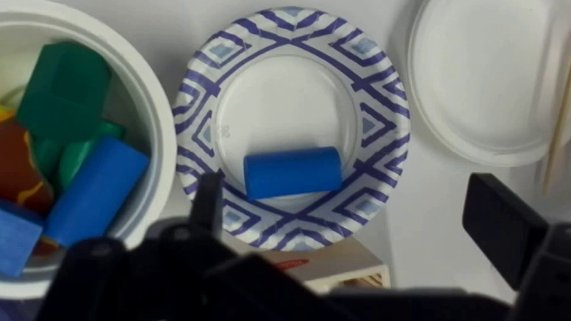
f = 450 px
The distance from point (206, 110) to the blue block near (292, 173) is 7.0 cm.
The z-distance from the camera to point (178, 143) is 26.1 cm.
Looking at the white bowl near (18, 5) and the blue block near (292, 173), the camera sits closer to the white bowl.
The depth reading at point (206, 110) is 28.5 cm.
